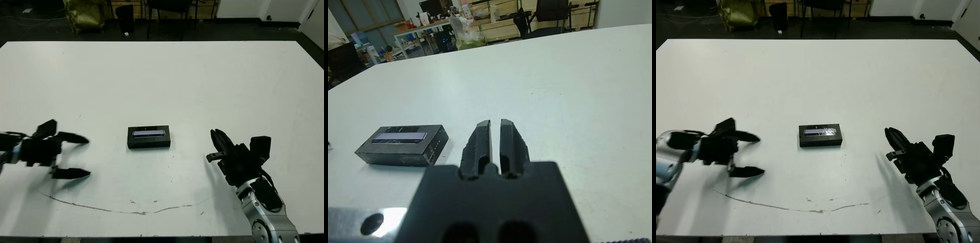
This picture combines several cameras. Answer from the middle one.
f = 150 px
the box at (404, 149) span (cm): 12.4
